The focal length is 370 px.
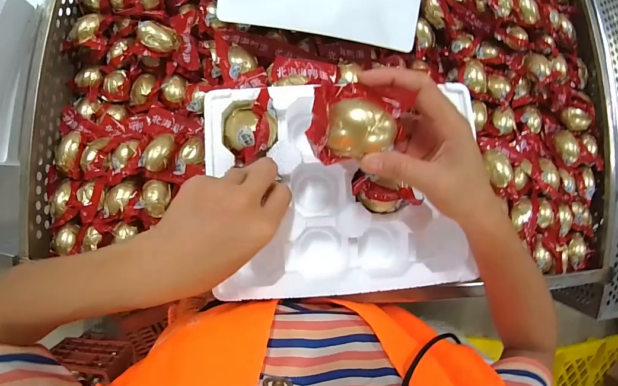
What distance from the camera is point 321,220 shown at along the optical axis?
0.39 meters

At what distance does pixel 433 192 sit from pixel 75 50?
1.842 feet

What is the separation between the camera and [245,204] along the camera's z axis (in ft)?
0.84

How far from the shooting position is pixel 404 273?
33.9cm

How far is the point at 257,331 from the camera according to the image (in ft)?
0.94

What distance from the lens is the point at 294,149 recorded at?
13.42 inches

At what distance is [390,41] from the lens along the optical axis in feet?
1.54

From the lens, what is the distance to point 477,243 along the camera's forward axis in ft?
0.98

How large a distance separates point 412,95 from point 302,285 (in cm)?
19.5

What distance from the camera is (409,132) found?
0.30 m

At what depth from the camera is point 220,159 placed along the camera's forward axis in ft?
1.07

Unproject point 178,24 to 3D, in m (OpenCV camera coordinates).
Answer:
(-0.190, -0.256, 0.483)

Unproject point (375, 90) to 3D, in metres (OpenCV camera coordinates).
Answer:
(0.048, -0.071, 0.247)

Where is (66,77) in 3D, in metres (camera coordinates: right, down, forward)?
(-0.373, -0.183, 0.458)

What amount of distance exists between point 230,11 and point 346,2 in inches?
5.99
